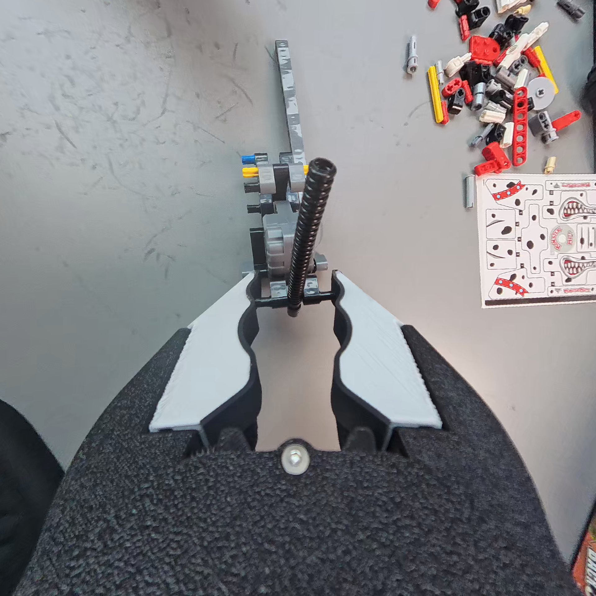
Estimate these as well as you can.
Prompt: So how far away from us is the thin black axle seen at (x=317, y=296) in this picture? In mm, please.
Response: 123mm.

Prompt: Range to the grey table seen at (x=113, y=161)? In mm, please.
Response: 158mm.

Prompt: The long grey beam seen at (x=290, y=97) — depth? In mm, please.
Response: 162mm.

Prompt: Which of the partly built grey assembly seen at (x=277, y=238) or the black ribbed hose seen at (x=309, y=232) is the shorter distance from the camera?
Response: The black ribbed hose.

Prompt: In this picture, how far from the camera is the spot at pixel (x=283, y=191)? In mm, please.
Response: 138mm.

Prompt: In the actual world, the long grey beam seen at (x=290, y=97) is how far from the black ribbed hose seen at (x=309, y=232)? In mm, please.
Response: 134mm.

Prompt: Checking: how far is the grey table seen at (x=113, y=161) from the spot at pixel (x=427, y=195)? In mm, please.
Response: 218mm.

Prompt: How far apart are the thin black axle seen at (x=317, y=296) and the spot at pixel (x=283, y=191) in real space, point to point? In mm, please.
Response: 62mm.

